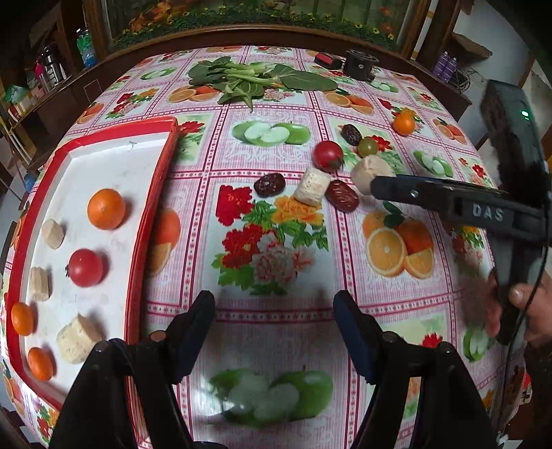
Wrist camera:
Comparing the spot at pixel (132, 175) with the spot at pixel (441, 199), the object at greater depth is the spot at pixel (132, 175).
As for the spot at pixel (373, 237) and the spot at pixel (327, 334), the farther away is the spot at pixel (373, 237).
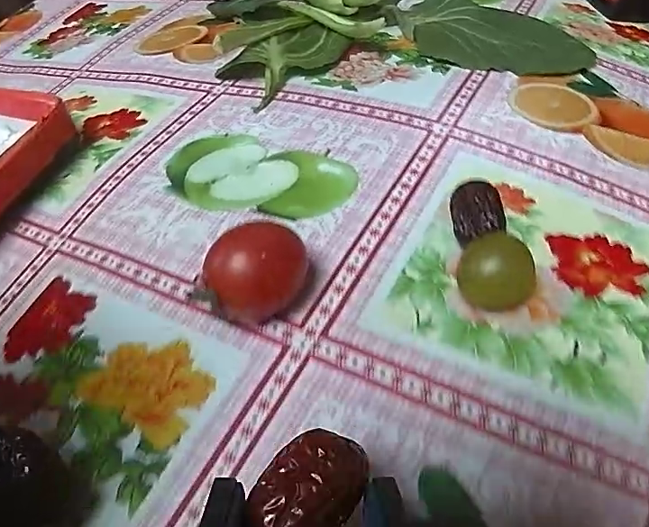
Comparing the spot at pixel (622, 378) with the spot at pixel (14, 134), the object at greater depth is the spot at pixel (14, 134).
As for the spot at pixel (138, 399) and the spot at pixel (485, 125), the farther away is the spot at pixel (485, 125).
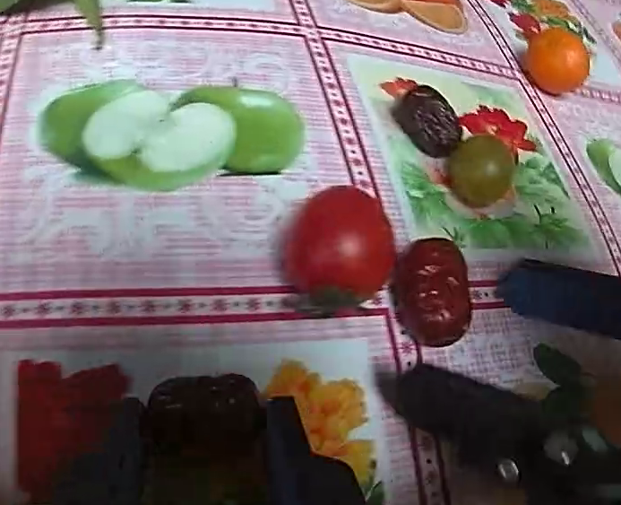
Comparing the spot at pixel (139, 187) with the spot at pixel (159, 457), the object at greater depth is the spot at pixel (139, 187).
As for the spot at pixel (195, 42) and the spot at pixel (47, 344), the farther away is the spot at pixel (195, 42).
